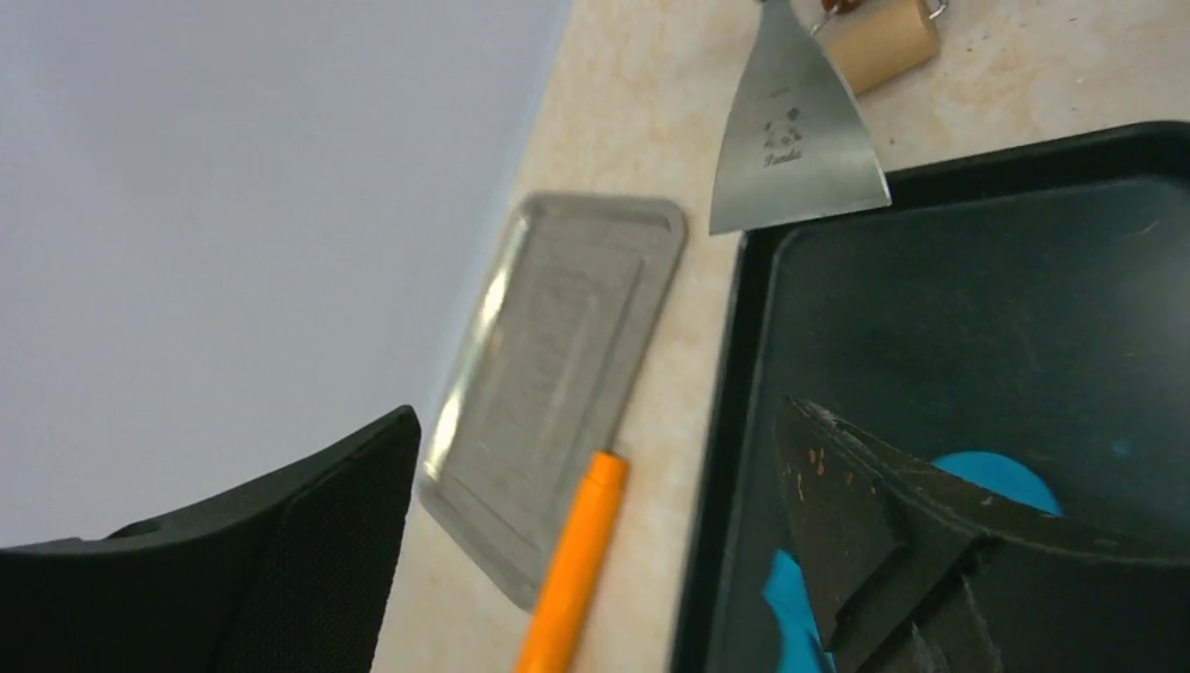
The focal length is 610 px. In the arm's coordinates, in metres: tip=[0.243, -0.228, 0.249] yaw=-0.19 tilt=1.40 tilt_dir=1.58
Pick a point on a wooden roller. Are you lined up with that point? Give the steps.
Wooden roller: at (886, 41)
Spot straight below the gripper: (959, 516)
Gap right in the picture ~ 0.035 m (measured parallel to the ground, though from here the point appears left of the landing spot)
Gap up in the picture ~ 0.262 m
Picture right, in the arm's axes = (cos(yaw), sin(yaw)) = (cos(-0.19), sin(-0.19)) = (0.982, -0.189)
Picture up, in the arm's axes = (-sin(yaw), cos(yaw)) = (0.189, 0.982)
Move = gap right * picture right + gap up * picture up = 0.035 * (0.982, -0.189) + 0.262 * (0.189, 0.982) = (0.084, 0.251) m
New position = tip + move = (0.243, -0.228) + (0.084, 0.251) = (0.327, 0.023) m
Length of the move = sqrt(0.084**2 + 0.251**2) = 0.265 m
Lined up (within 0.02 m)? 0.265 >= 0.02, so no
